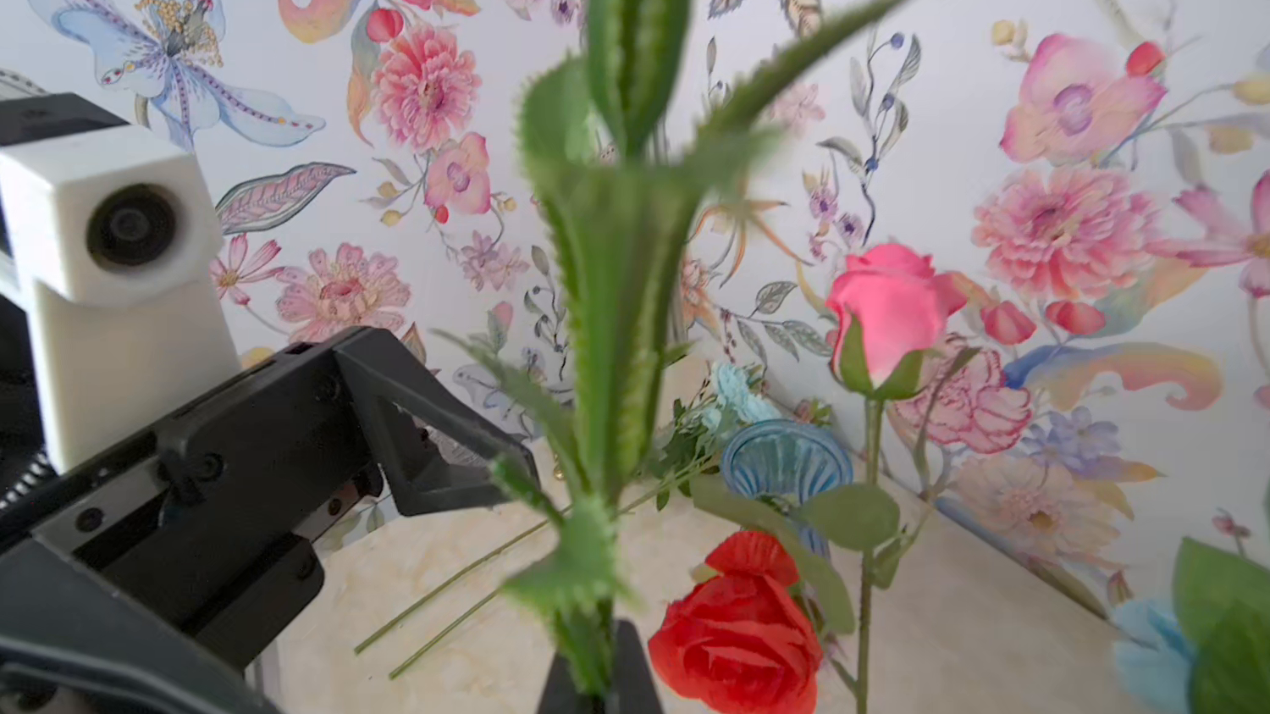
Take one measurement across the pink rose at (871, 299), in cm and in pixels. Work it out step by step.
Actual span ≈ 4.2 cm
Edge pixels: (846, 267), (912, 351)
Apparent span = √((912 − 846)² + (351 − 267)²) = 107 px
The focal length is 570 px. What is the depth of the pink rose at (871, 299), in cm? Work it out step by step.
Distance = focal length × actual span / apparent span = 570 × 4.2 / 107 = 22.4 cm
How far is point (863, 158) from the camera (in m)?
0.573
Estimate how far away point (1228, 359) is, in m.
0.390
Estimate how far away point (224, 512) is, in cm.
16.1
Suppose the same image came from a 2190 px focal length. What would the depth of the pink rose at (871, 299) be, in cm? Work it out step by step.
Distance = focal length × actual span / apparent span = 2190 × 4.2 / 107 = 86.0 cm
